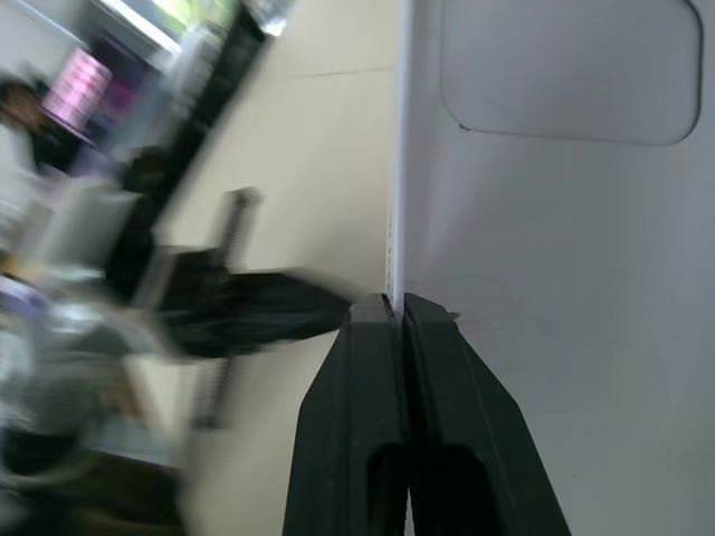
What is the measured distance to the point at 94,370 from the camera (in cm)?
26.3

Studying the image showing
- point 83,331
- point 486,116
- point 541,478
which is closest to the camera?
point 541,478

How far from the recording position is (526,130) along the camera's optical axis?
134 mm

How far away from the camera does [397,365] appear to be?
0.230 feet

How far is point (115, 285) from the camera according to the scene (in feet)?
0.603

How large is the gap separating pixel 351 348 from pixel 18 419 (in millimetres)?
300

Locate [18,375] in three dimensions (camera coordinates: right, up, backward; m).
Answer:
(-0.199, -0.065, -0.260)

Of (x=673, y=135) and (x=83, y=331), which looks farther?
(x=83, y=331)

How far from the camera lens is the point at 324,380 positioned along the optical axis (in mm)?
69

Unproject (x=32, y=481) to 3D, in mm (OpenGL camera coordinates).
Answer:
(-214, -144, -292)

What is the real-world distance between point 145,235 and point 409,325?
15.2 centimetres

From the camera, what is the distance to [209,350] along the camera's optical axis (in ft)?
0.713

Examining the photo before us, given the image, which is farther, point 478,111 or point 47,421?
point 47,421

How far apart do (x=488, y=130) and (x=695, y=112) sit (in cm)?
7.6

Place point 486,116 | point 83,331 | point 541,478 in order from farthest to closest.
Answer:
1. point 83,331
2. point 486,116
3. point 541,478

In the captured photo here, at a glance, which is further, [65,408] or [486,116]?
[65,408]

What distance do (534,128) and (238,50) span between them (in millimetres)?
771

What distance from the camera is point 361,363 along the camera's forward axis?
0.068 metres

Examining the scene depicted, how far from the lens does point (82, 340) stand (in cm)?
24.3

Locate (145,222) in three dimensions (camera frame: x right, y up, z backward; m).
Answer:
(-0.087, 0.019, -0.186)

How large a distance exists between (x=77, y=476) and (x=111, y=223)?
0.241m

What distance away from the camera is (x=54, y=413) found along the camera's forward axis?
274 mm

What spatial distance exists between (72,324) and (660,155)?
0.909 feet
